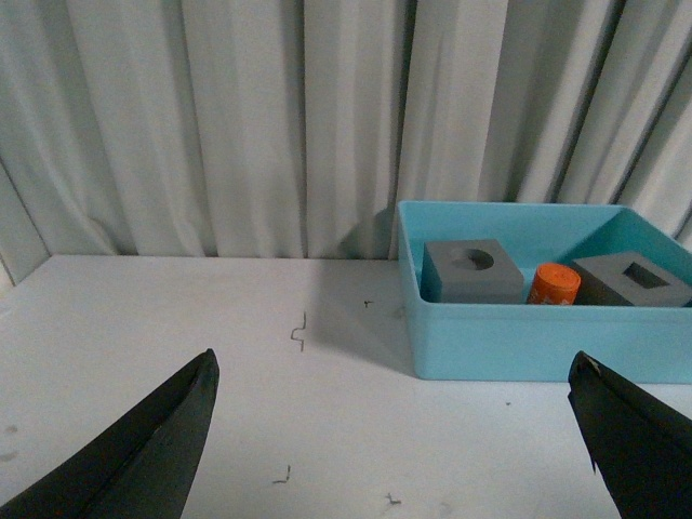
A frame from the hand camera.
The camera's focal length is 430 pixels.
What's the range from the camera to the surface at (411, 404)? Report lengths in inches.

Its depth is about 16.5 in.

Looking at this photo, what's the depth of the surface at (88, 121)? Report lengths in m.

It's about 0.534 m away.

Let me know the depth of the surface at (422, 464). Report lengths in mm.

I'd estimate 366 mm.

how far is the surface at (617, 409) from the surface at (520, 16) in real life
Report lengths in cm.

Close to 51.5 cm.

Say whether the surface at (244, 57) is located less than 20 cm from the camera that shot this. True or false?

false

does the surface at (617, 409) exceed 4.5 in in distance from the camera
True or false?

false

